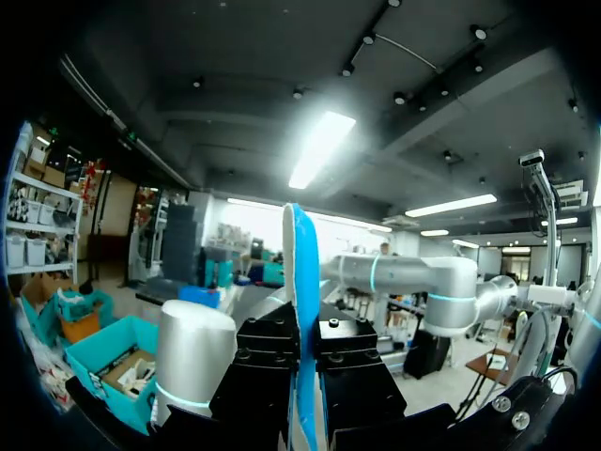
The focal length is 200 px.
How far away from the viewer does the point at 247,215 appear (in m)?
4.926

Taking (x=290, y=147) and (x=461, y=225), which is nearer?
(x=290, y=147)

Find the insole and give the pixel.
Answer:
[303,282]

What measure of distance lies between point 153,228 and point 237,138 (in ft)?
7.441

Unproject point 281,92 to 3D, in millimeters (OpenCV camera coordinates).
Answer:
(-351, -1742, 2007)

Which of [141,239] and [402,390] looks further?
[141,239]

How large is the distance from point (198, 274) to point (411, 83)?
2960 mm

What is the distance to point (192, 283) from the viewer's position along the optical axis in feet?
4.925

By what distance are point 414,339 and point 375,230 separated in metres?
3.938

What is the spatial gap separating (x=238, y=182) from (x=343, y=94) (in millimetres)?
3551

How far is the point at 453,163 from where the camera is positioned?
2567 millimetres

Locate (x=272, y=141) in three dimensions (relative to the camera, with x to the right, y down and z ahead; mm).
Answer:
(-610, -1518, 3024)

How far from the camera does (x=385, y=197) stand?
449.8cm

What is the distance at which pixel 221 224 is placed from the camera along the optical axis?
4.767 m

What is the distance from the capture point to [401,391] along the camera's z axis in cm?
130.0

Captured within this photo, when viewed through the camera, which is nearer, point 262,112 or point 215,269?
point 215,269

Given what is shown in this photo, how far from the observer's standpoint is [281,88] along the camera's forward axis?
1936 mm

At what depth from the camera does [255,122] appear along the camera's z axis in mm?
2337
